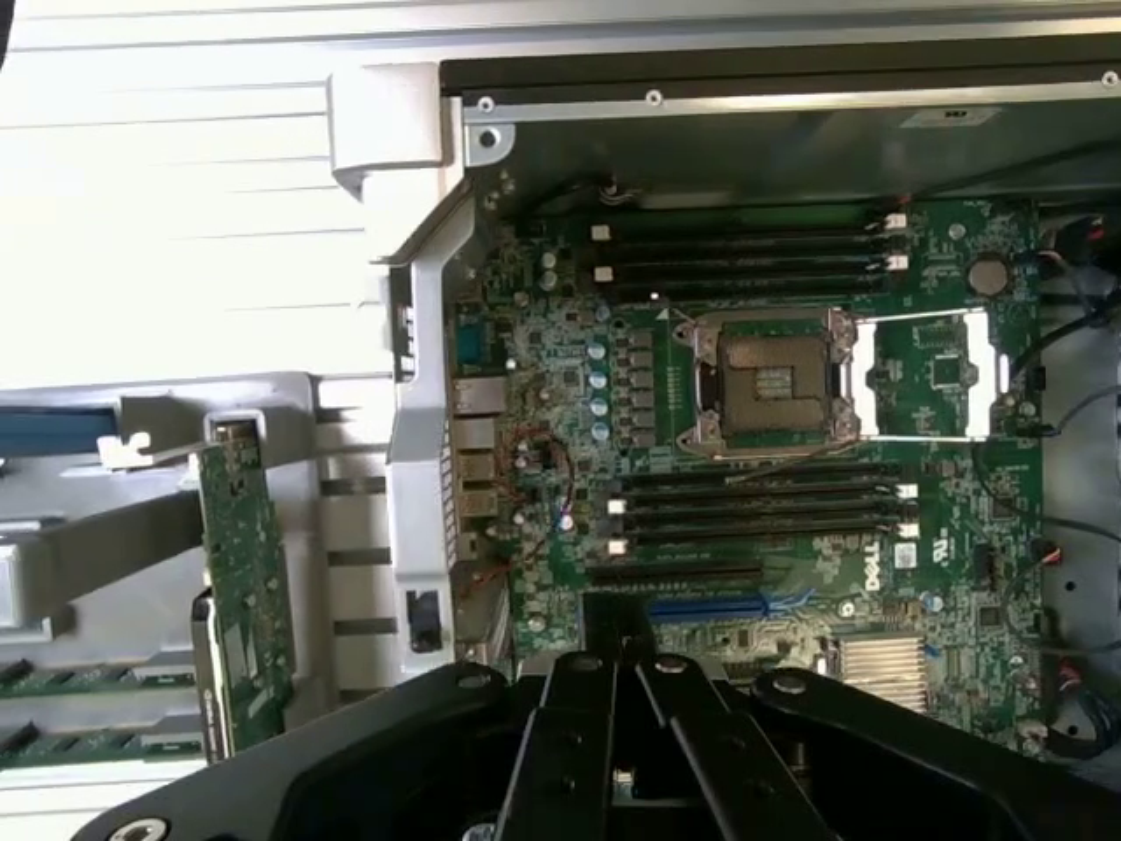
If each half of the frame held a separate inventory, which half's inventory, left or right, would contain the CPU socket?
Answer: right
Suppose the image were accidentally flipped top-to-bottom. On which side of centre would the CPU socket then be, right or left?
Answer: right
